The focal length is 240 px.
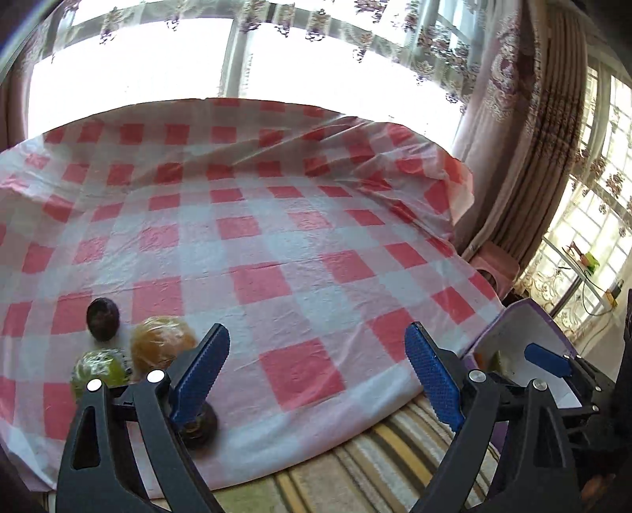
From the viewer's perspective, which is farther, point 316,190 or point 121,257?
point 316,190

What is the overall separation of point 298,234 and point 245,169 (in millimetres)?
262

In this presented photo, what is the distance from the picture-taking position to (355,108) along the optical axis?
2.214 feet

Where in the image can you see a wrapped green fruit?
(98, 369)

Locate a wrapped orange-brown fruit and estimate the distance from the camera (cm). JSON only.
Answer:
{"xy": [162, 345], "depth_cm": 14.0}

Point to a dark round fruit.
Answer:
(102, 317)

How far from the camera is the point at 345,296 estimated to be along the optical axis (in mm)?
263

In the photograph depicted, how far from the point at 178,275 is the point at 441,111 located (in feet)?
3.617

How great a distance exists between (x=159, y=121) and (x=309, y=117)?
1.228 feet

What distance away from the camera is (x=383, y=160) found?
468 mm

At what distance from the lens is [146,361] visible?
5.16 inches

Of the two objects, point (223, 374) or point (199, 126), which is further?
point (199, 126)

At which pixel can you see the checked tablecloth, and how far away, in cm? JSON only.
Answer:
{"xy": [276, 236], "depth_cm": 32.3}

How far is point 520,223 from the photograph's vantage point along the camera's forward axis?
1.115m

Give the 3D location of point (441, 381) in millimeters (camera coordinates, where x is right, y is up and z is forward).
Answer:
(45, -43, 72)

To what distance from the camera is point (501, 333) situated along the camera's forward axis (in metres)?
0.399

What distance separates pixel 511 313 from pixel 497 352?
3.03 inches

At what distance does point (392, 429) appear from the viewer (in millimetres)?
158

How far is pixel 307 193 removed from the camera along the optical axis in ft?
1.515

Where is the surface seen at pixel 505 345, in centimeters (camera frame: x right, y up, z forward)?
(40.6, -17.9, 38.6)

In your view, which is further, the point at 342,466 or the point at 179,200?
the point at 179,200
